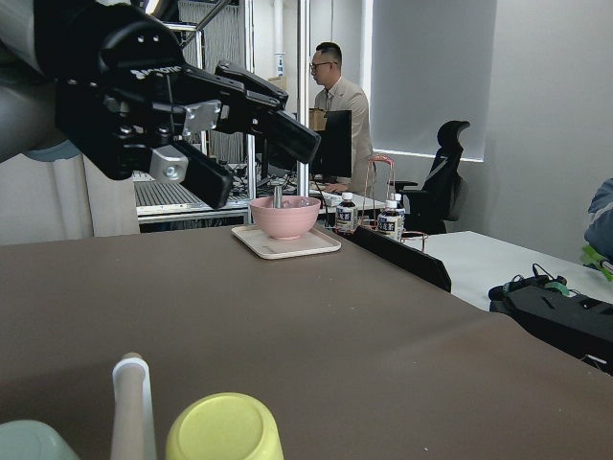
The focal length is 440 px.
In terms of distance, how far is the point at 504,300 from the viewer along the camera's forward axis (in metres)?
0.766

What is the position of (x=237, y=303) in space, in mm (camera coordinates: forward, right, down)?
(789, -126, 133)

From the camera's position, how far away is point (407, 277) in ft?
3.008

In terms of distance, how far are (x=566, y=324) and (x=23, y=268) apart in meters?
1.057

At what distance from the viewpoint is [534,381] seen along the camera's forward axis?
54.8 cm

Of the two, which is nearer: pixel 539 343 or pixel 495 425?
pixel 495 425

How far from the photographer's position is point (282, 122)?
0.352m

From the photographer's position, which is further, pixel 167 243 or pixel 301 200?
pixel 301 200

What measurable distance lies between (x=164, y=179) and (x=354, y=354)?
16.46 inches

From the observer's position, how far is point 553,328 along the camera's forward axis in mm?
672

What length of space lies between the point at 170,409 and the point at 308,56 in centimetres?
114.0

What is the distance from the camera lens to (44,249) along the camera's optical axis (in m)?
1.110

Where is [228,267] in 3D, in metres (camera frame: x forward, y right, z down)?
(0.977, -0.175, 0.087)

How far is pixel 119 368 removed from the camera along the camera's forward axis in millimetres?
257

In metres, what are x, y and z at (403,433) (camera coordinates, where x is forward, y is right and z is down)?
(0.457, 0.099, 0.212)

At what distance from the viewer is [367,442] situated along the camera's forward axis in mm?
445

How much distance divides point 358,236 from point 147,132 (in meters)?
0.920

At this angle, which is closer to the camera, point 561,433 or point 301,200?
point 561,433

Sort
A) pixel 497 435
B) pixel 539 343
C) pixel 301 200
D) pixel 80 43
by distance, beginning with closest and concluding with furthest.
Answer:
1. pixel 80 43
2. pixel 497 435
3. pixel 539 343
4. pixel 301 200

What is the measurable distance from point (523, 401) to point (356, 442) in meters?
0.211

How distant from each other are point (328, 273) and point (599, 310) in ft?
1.594

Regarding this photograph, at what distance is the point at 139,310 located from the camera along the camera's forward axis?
755mm

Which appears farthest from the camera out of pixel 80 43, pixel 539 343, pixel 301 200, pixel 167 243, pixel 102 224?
pixel 102 224
